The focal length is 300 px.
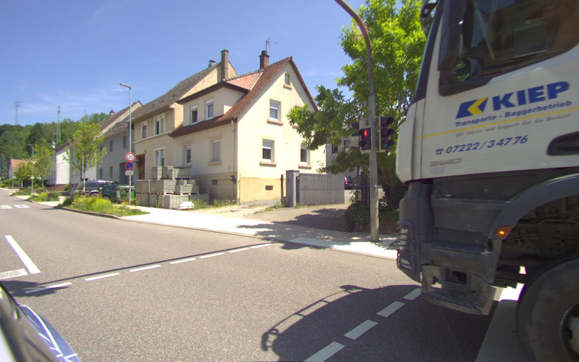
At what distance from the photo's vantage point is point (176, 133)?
22683 millimetres

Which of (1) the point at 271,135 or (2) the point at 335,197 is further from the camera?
(1) the point at 271,135

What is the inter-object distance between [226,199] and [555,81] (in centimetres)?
1752

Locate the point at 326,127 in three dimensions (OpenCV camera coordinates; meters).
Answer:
(1.27, -1.54, 9.14)

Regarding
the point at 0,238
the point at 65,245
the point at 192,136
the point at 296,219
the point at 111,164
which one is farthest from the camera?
the point at 111,164

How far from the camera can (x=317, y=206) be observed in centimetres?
1585

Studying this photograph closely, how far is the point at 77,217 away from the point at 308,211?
11.4m

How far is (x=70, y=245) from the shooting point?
7628mm

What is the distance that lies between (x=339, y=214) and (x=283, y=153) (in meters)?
9.38

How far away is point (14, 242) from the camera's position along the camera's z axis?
26.3 ft

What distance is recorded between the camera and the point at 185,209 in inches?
637

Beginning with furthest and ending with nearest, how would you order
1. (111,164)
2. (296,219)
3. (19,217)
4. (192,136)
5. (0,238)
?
(111,164) → (192,136) → (19,217) → (296,219) → (0,238)

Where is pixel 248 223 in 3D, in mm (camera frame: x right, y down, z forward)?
(-1391, 1595, 11320)

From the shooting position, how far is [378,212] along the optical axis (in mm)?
8480

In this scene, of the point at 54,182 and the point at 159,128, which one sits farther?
the point at 54,182

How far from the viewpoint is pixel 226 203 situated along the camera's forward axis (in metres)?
17.5

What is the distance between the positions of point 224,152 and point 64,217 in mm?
8799

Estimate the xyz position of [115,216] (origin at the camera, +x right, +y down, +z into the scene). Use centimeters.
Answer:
(-775, 163, 1373)

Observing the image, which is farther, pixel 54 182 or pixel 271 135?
pixel 54 182

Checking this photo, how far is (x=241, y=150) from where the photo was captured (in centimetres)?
1816

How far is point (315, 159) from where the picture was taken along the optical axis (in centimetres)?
2290

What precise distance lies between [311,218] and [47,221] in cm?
1112

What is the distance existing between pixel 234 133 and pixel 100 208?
8123mm
